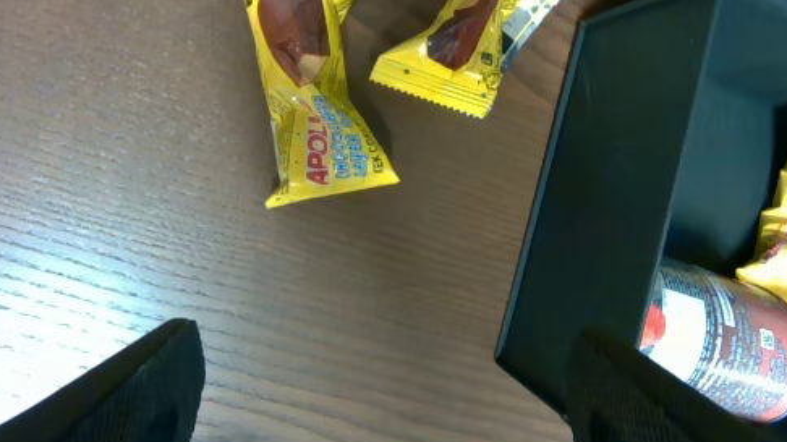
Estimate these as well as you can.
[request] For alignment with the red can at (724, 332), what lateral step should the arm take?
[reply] About 5.6 inches to the right.
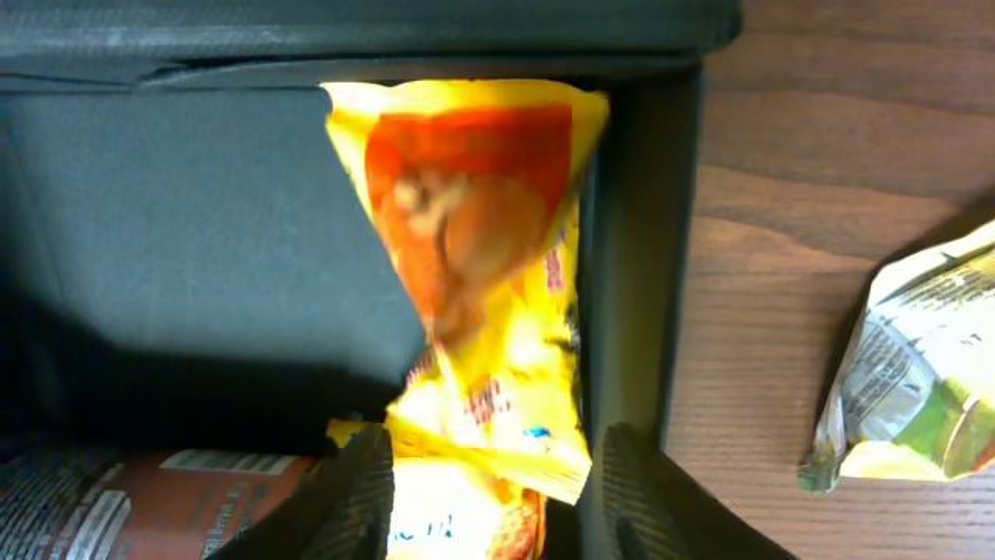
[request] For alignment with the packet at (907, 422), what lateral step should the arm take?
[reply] About 4.6 inches to the right.
